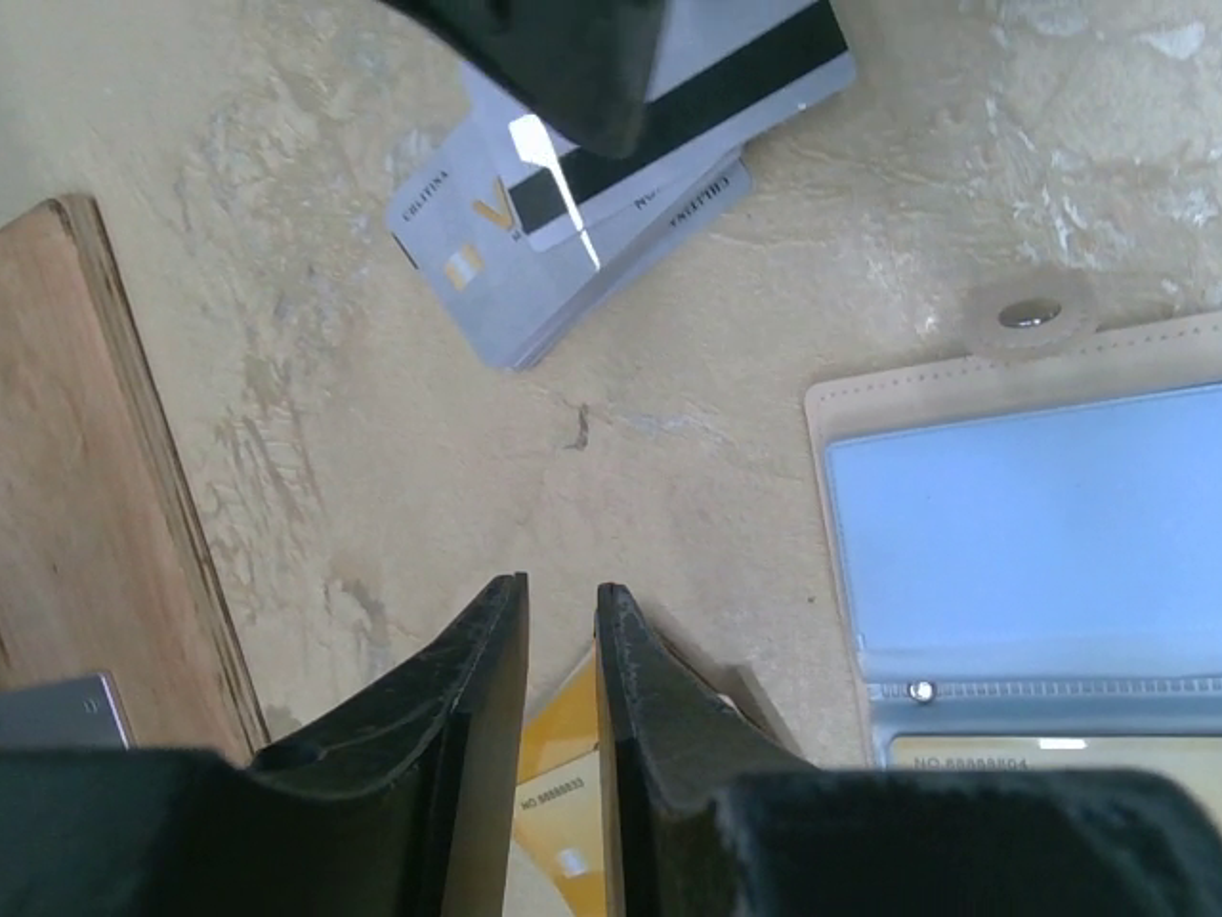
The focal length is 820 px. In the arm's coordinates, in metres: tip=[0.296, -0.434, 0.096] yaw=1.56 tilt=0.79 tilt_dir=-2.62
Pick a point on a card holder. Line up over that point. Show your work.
Card holder: pixel (1100, 539)
Spot straight below the gripper: (709, 509)
Gap right in the image ≈ 0.090 m
Gap up in the image ≈ 0.004 m
Image right, in the arm's axes = (cos(yaw), sin(yaw)) = (cos(1.56), sin(1.56)) = (0.011, 1.000)
Image up, in the arm's axes = (-sin(yaw), cos(yaw)) = (-1.000, 0.011)
Move = gap right × image right + gap up × image up = 0.090 × (0.011, 1.000) + 0.004 × (-1.000, 0.011) = (-0.003, 0.090) m
Target = tip + move = (0.296, -0.434) + (-0.003, 0.090) = (0.293, -0.344) m
Length of the move = √((-0.003)² + 0.090²) = 0.090 m
Already lined up (within 0.02 m)? 0.090 ≥ 0.02, so no
